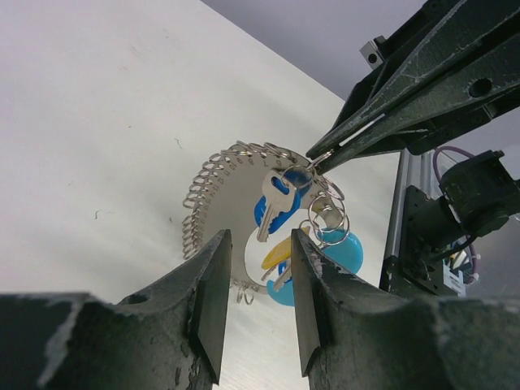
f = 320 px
The lateral offset of the silver key @ [279, 202] from the gripper fingertips is 1.1 cm to the right.
Along the tool axis, the silver key @ [279, 202] sits beyond the tool tip by 3.1 cm.
